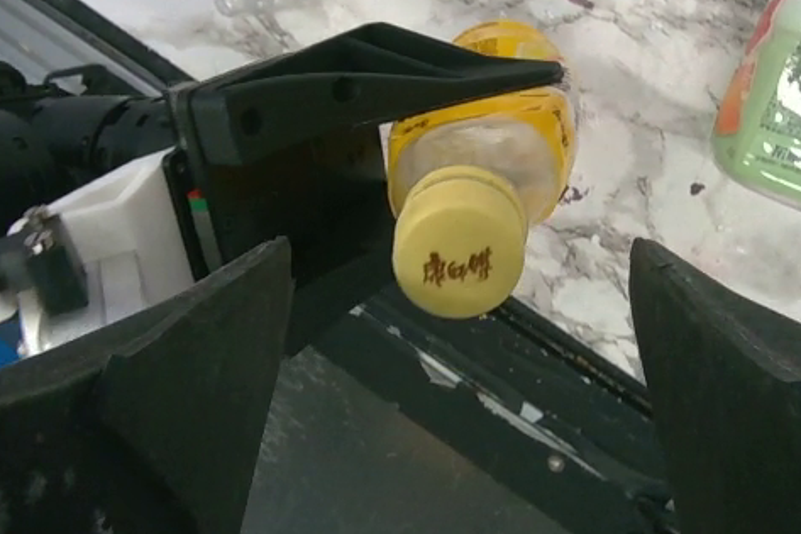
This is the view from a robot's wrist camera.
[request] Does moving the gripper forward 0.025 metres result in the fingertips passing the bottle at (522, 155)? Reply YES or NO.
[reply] NO
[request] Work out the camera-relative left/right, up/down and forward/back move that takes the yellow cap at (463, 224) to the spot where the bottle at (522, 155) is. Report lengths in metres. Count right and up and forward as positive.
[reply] [0.015, 0.016, 0.044]
